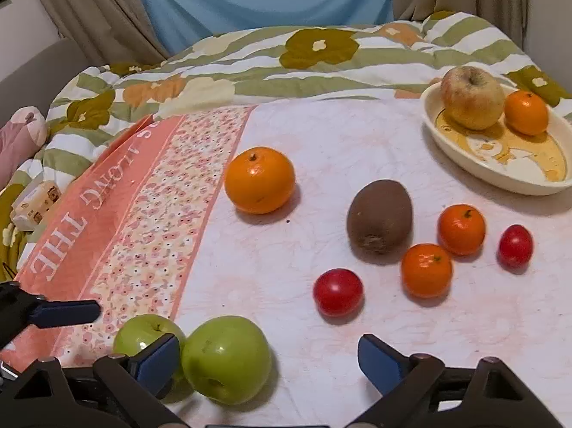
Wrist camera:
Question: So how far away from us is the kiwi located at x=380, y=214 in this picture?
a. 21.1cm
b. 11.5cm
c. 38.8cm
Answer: a. 21.1cm

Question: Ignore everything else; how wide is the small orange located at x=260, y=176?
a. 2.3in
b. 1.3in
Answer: a. 2.3in

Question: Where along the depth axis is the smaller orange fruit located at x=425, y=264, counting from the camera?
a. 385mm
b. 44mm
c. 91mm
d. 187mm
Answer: d. 187mm

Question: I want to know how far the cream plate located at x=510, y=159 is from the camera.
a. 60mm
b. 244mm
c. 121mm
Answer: b. 244mm

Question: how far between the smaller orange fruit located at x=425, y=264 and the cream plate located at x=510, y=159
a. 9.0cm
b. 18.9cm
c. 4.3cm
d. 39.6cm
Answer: b. 18.9cm

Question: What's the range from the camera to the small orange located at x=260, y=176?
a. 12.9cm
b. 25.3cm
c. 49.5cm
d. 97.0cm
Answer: b. 25.3cm

